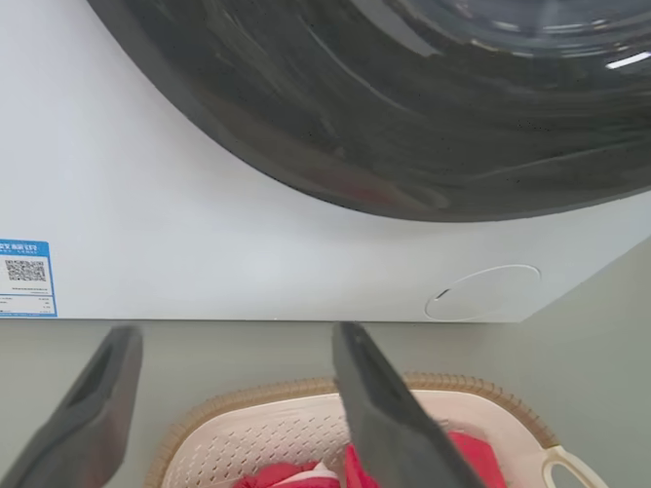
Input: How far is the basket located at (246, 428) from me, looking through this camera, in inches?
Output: About 12.6 inches from the camera.
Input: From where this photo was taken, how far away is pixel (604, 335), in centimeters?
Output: Looks like 65.2 centimeters.
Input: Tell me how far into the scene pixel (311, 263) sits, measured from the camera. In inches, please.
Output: That's 15.6 inches.
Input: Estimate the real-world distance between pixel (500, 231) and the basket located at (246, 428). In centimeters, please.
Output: The distance is about 26.1 centimeters.
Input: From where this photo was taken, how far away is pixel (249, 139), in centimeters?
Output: Approximately 23.5 centimeters.
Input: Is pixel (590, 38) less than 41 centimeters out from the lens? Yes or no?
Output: yes
